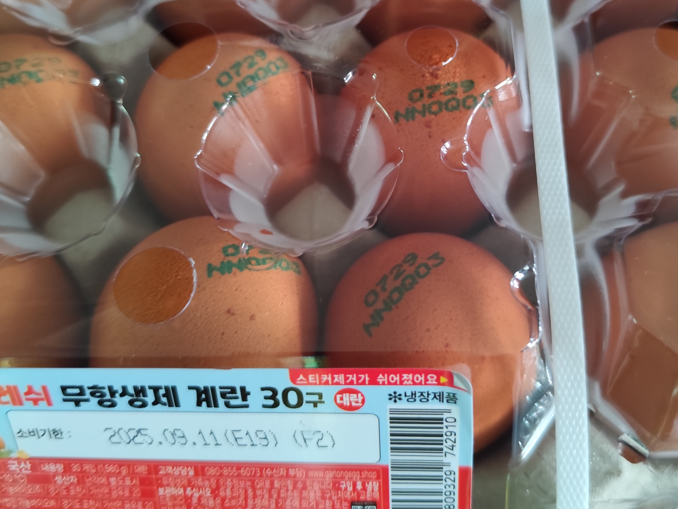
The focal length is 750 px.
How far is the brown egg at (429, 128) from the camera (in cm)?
17.8
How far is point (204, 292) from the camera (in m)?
0.140
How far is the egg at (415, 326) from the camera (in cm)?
16.1
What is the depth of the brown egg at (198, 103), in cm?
18.5
